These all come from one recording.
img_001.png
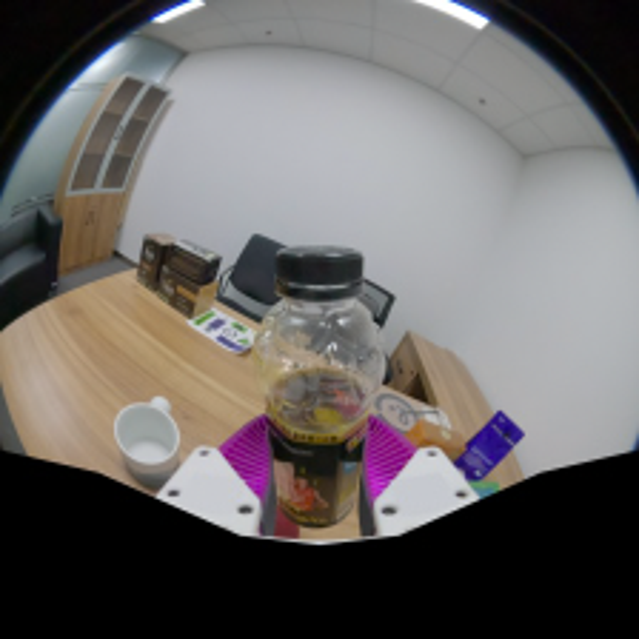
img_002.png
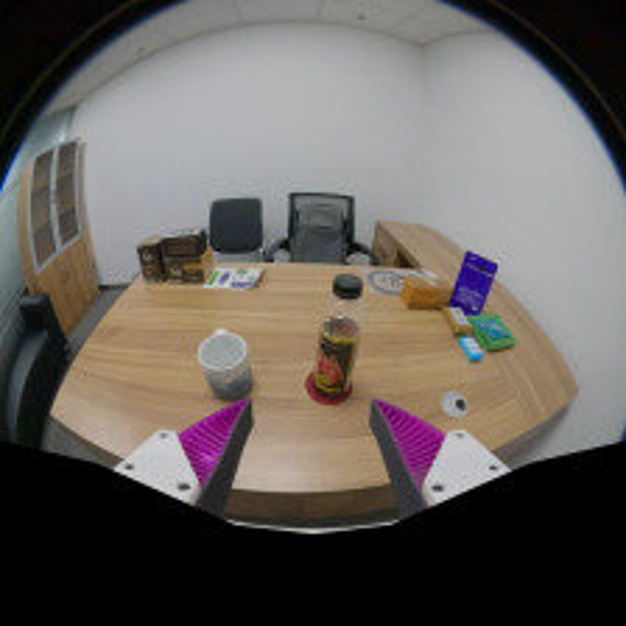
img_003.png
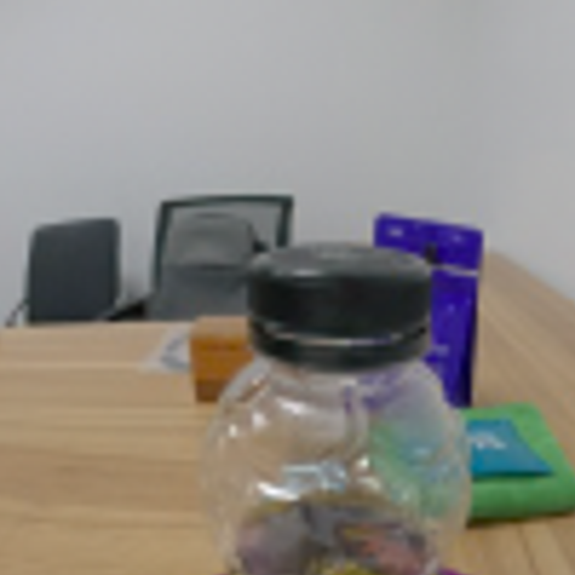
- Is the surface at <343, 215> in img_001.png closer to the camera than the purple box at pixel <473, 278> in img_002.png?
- Nope
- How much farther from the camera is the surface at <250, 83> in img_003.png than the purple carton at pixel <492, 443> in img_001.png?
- 1.28m
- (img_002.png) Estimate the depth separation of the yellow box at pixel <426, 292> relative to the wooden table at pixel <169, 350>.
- Roughly 0.17m
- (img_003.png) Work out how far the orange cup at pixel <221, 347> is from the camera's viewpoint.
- Roughly 0.51m
